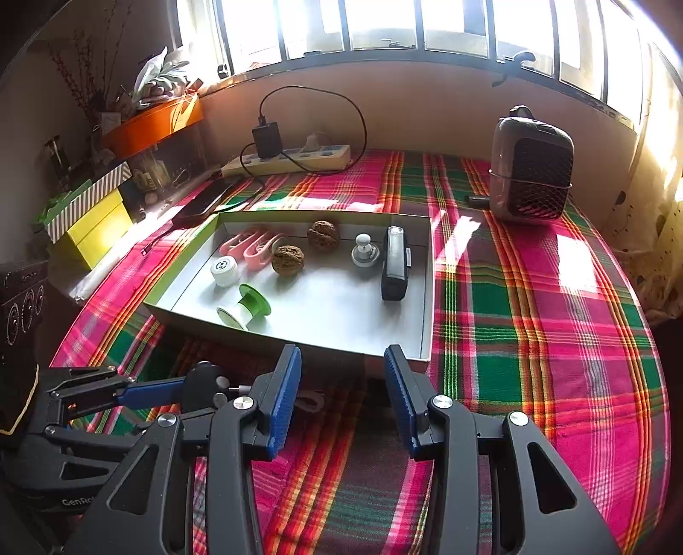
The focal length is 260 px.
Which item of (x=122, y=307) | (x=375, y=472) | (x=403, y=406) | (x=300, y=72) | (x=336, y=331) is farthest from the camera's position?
(x=300, y=72)

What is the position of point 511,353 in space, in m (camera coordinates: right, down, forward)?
(0.128, 0.050, 0.161)

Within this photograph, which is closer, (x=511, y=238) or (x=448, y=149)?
(x=511, y=238)

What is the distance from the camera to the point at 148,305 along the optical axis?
0.19m

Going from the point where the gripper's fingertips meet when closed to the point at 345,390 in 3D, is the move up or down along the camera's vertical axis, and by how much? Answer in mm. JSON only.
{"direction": "down", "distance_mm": 32}

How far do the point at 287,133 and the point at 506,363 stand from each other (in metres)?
0.58

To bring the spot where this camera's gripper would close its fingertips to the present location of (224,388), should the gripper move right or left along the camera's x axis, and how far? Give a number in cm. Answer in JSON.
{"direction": "left", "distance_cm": 7.5}

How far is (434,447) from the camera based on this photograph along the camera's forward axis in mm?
64

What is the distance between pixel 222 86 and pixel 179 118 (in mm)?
137

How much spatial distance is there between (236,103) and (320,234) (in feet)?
1.62

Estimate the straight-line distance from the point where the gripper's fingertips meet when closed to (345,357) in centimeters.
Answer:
2.2

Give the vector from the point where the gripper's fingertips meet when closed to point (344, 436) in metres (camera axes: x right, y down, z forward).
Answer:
(0.002, 0.055, 0.013)

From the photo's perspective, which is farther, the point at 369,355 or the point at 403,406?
the point at 369,355

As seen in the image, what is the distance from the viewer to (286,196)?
35.5 cm

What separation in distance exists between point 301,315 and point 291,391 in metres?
0.12

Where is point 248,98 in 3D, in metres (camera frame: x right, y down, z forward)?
(-0.207, -0.425, 0.455)

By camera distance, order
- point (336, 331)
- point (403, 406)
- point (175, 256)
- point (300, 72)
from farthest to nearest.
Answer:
point (300, 72)
point (175, 256)
point (336, 331)
point (403, 406)

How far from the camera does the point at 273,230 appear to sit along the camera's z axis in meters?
0.28

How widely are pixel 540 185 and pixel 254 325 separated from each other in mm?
334

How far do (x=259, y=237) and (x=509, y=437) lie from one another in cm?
27.5

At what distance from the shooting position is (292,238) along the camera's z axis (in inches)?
11.12

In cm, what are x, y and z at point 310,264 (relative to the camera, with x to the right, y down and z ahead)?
(-2.8, -2.1, 25.1)

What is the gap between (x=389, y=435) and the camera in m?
0.14

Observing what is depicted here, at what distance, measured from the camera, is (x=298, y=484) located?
4.81 inches

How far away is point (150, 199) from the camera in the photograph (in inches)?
18.52

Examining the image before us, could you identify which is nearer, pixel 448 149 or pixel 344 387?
pixel 344 387

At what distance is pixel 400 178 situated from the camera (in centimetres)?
37.6
